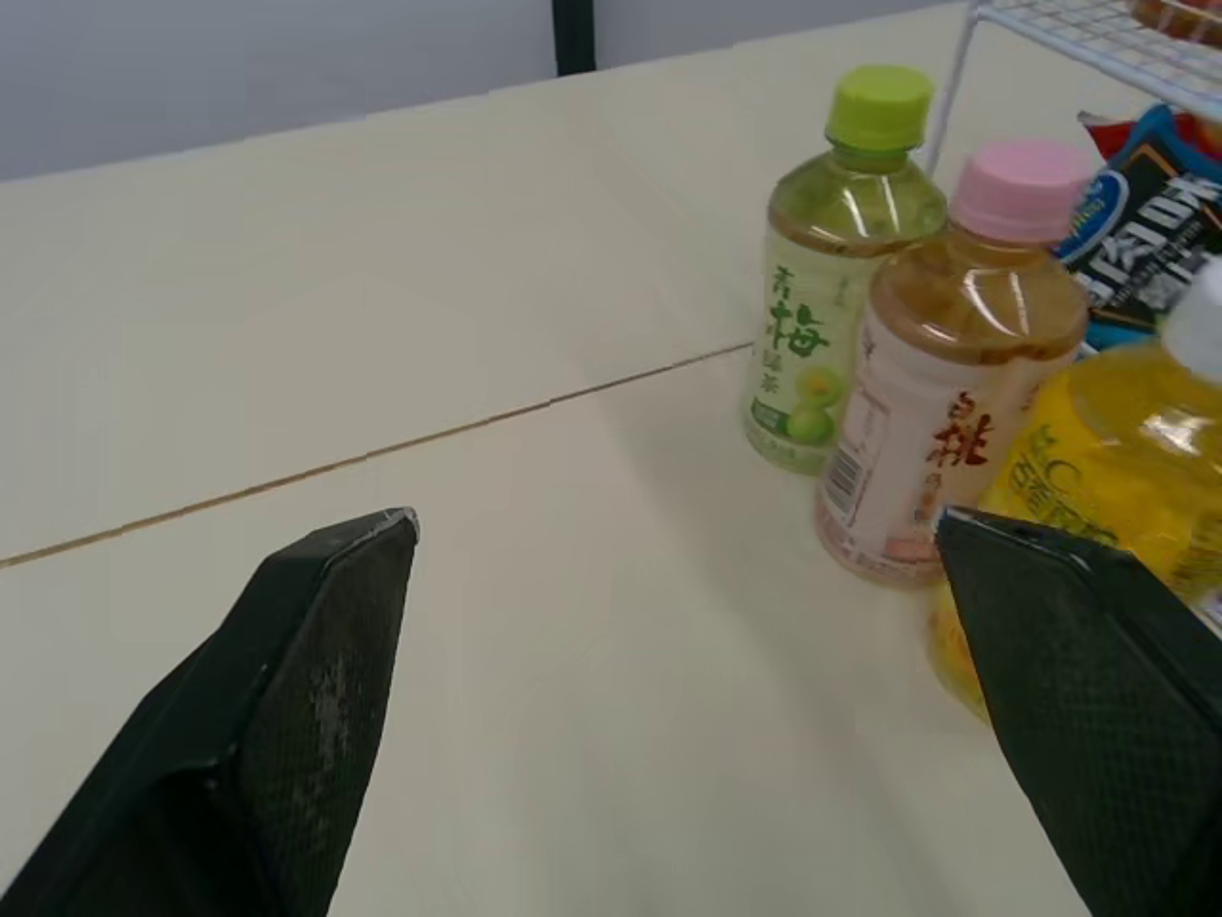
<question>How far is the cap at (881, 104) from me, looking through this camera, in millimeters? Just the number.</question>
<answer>215</answer>
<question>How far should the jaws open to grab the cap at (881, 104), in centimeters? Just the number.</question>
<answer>2.8</answer>
